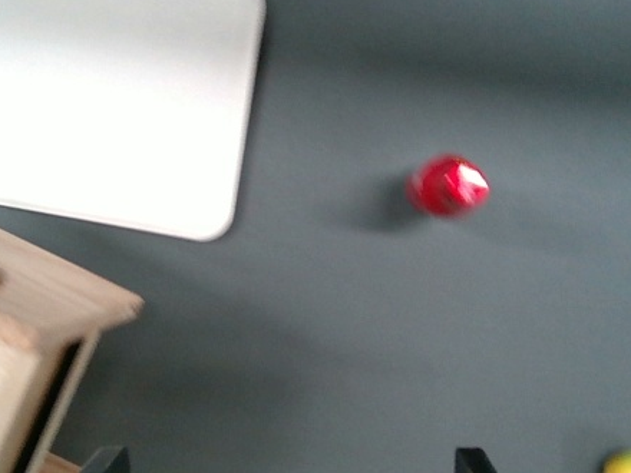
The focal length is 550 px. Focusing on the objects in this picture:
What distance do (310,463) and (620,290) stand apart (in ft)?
1.225

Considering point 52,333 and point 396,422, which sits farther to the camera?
point 396,422

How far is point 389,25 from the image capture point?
559 millimetres

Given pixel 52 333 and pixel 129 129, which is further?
pixel 129 129

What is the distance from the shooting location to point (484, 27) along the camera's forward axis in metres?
0.555

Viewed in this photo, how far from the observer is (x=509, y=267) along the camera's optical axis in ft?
1.855

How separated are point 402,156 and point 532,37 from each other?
172 millimetres

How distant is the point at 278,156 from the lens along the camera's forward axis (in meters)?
0.571

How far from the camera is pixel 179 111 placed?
573mm

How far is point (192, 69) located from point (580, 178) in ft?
1.334

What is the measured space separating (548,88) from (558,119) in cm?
3.3

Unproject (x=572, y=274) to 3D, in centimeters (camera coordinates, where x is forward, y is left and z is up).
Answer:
(56.3, -26.5, -3.9)

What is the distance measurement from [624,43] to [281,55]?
339 millimetres

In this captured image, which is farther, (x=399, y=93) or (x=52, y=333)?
(x=399, y=93)

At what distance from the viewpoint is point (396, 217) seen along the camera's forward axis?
569 millimetres

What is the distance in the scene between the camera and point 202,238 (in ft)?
1.899

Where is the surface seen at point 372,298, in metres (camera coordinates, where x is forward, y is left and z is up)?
(0.574, -0.059, -0.065)

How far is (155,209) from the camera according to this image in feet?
1.901

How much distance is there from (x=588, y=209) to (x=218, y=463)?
0.474 meters

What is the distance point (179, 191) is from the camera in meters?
0.577

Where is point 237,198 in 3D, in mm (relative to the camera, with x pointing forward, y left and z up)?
(575, 81, 39)
